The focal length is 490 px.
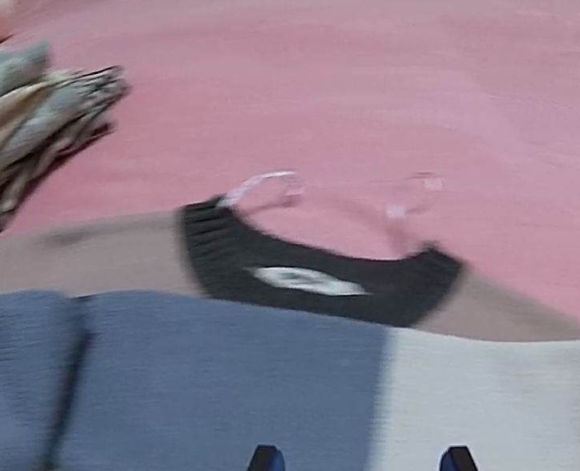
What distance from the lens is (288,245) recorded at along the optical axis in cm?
29.7

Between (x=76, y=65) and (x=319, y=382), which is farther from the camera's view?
(x=76, y=65)

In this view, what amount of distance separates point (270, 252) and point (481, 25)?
612mm

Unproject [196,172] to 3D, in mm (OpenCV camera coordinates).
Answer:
(-73, -51, 378)

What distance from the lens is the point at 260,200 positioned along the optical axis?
341mm

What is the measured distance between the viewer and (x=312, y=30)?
2.099ft

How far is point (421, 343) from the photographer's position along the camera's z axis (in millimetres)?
229

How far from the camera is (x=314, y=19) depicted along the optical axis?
0.689 metres

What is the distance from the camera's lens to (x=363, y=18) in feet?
2.266

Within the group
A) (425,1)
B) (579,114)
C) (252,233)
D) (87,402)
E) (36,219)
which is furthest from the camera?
(425,1)

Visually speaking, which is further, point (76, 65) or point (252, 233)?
point (76, 65)

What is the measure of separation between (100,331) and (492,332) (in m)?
0.210

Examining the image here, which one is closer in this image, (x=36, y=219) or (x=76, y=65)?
(x=36, y=219)

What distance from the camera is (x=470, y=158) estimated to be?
0.371m

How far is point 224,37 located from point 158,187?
14.24 inches

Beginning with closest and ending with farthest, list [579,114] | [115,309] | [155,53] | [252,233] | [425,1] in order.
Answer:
[115,309], [252,233], [579,114], [155,53], [425,1]

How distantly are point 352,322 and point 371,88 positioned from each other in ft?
1.016

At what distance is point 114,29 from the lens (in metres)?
0.765

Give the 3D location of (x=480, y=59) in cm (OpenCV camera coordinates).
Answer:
(22.8, -23.3, 55.9)

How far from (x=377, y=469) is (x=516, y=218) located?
210mm

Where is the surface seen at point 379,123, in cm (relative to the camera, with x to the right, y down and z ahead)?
(7.6, -10.0, 41.8)

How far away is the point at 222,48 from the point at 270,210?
368 millimetres

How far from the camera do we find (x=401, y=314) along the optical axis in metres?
0.252
